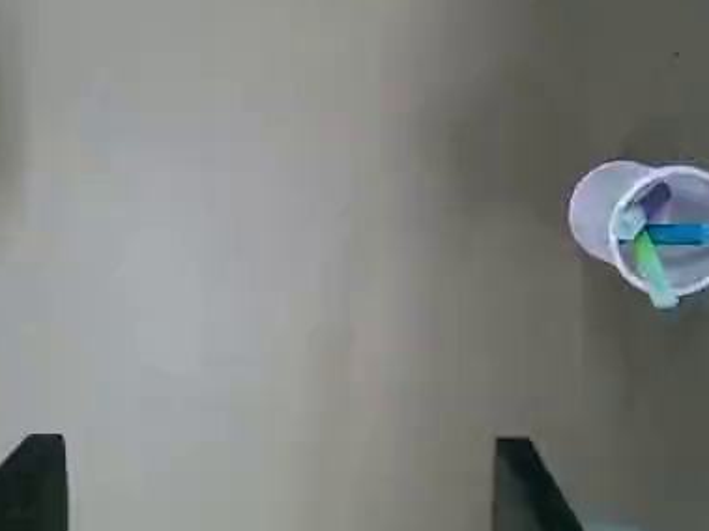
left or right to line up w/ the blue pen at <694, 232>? right
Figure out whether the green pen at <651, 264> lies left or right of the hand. right
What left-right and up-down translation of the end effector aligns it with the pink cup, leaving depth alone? 20.3 centimetres right and 0.1 centimetres up
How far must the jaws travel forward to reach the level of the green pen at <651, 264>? approximately 35.0 centimetres
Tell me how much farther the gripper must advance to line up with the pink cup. approximately 37.7 centimetres
